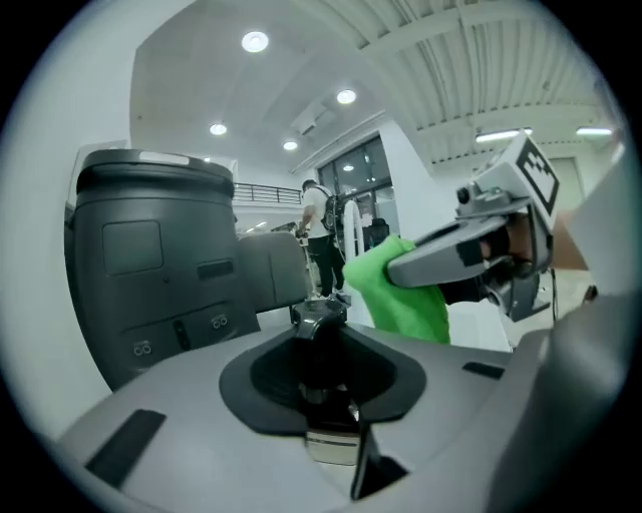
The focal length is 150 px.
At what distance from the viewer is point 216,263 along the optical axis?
401 millimetres

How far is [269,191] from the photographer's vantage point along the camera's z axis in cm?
577.0

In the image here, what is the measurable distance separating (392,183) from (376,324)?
518.1 cm

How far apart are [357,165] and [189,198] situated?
5.927 m

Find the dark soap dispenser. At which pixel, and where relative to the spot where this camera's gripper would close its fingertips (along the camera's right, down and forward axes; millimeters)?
[319, 322], offset (-7, -7, -16)

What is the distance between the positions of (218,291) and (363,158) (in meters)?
5.993

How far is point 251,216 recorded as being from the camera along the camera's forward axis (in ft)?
17.852

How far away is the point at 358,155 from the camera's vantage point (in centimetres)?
492.2

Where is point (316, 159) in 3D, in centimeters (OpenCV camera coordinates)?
(-7.4, -383.2, 568.0)

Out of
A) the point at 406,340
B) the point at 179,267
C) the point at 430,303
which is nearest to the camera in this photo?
the point at 406,340

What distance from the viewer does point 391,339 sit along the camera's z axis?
7.4 cm

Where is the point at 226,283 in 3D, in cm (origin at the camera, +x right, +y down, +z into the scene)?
(-28.7, 9.8, 42.3)

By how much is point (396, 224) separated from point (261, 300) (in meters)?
4.974

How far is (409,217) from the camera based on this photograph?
4.096 m

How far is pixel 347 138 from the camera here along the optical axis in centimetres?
464.8

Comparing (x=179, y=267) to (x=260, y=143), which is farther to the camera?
(x=260, y=143)

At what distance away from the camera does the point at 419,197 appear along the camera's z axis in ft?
12.410

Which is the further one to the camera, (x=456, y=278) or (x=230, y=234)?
(x=230, y=234)
